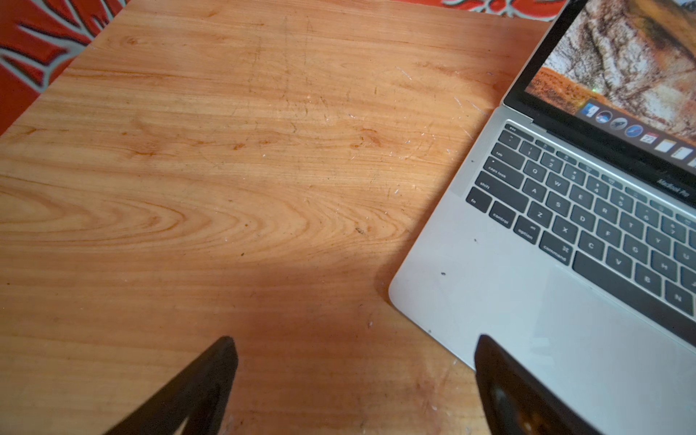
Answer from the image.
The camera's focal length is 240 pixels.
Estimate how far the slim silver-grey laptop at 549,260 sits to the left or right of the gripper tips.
right by 13.5 cm
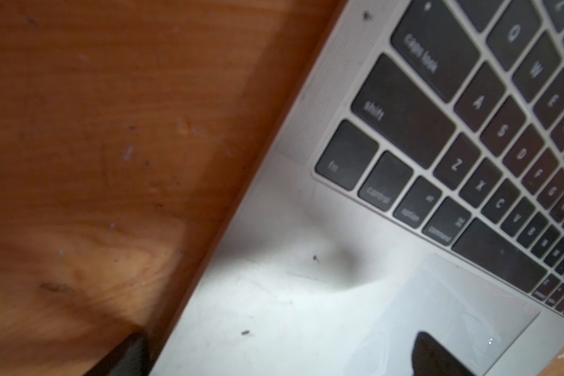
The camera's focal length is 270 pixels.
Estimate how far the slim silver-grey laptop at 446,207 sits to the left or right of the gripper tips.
right by 6.6 cm
